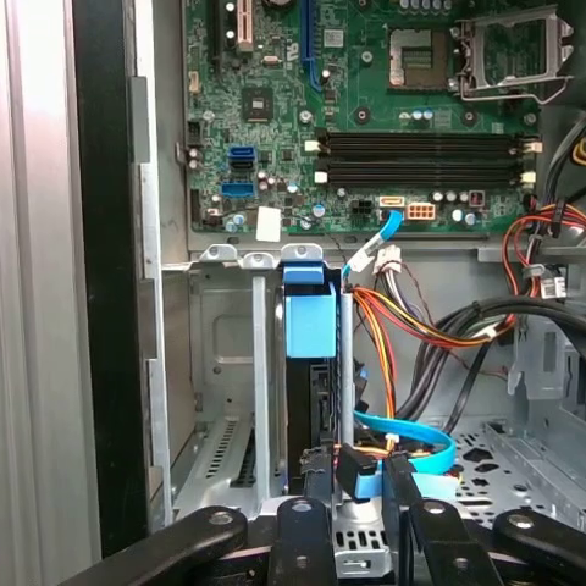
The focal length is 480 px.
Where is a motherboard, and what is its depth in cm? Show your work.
Location: (330, 119)
Opposite edges: (188, 117), (537, 117)
Size in the image = 537 - 188 = 349 px
Real size ~ 24.5 cm
Depth = focal length * real size / size in the image = 480 * 24.5 / 349 = 33.7 cm
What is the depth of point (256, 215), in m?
0.34
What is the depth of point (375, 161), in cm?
33.6
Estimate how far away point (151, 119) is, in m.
0.18
